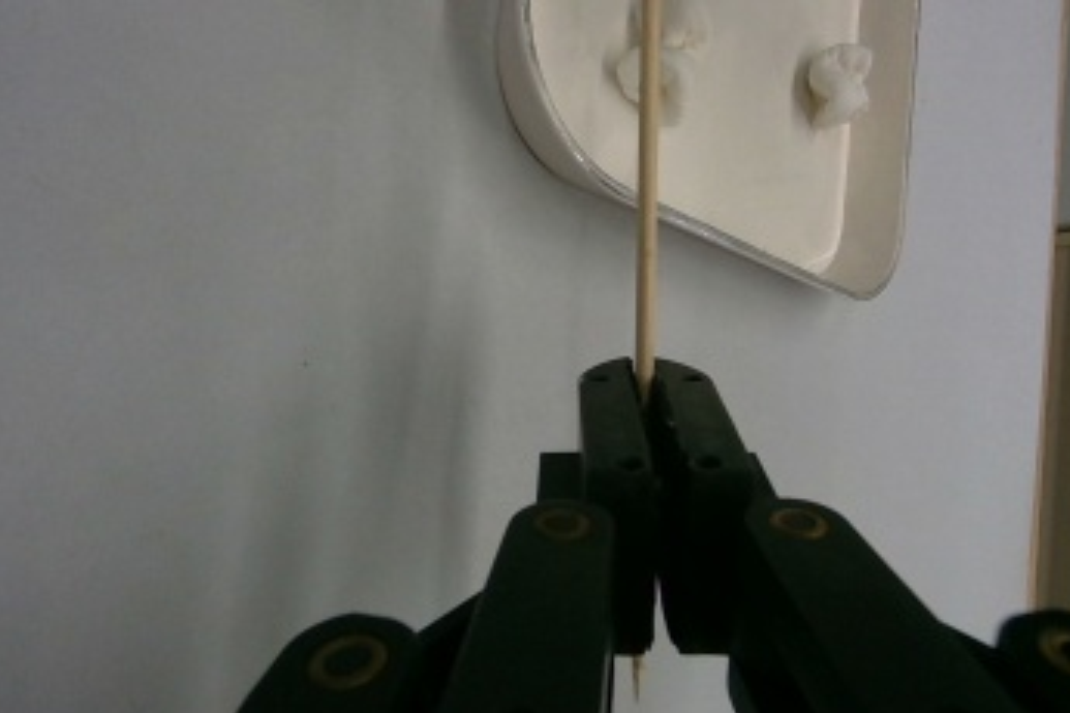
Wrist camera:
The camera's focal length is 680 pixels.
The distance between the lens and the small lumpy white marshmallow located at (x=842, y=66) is 0.20 m.
